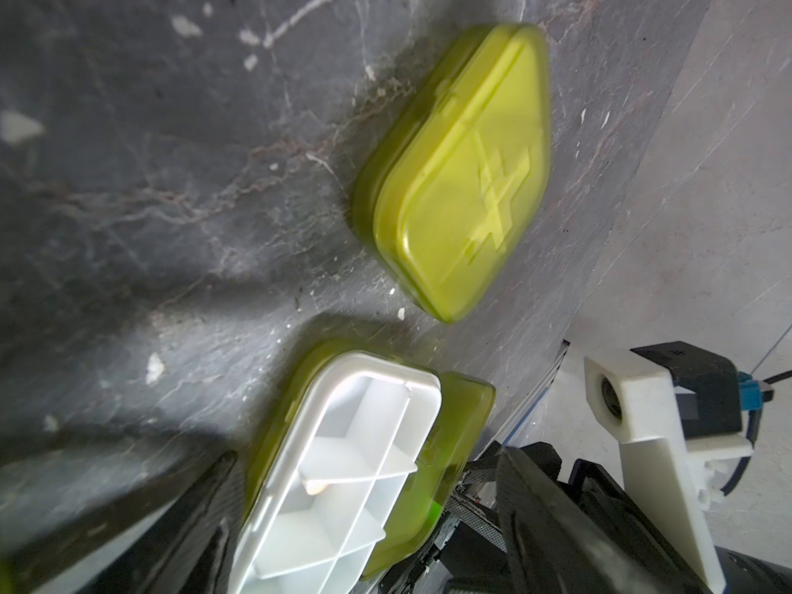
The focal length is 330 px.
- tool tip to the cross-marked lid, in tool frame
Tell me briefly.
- 2.0 centimetres to the right, 7.3 centimetres up and 2.3 centimetres forward to get there.
